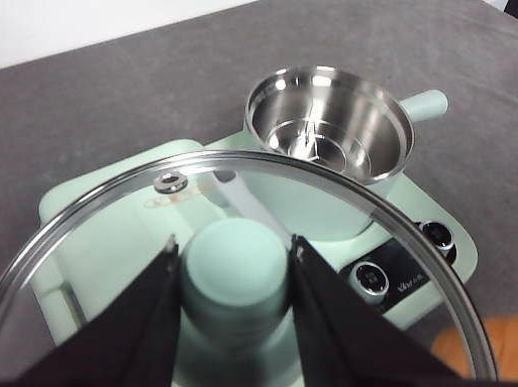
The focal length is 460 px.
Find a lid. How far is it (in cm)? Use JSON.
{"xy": [211, 231], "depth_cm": 11.3}
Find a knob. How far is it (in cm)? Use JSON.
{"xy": [368, 280], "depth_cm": 38.9}
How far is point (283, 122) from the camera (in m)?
0.488
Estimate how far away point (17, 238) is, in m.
0.473
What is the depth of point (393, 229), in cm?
17.1
